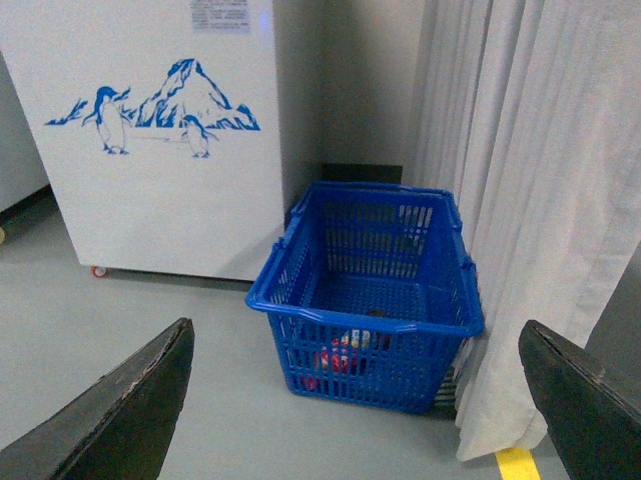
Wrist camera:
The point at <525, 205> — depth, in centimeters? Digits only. 44.7
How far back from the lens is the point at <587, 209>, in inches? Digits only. 14.2
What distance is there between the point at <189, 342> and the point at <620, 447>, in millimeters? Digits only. 89
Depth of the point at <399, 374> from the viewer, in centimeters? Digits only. 63.2
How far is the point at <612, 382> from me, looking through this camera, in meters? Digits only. 0.075
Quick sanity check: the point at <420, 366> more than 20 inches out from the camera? Yep
